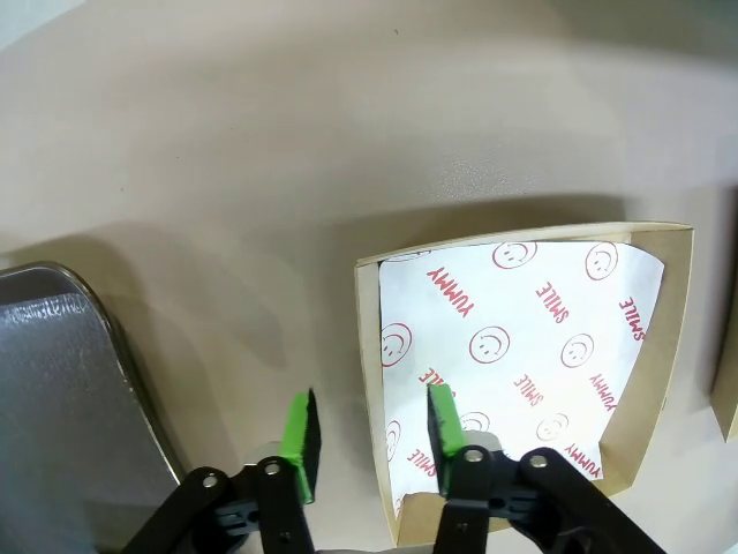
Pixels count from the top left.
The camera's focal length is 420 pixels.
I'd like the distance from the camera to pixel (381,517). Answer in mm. 206 mm
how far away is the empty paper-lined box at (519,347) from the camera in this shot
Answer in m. 0.172 m
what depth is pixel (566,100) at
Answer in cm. 14.1 cm
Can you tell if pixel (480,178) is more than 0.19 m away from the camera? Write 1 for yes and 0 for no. 0
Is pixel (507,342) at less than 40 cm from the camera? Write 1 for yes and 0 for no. 1
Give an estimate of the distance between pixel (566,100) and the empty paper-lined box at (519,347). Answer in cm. 10.5 cm
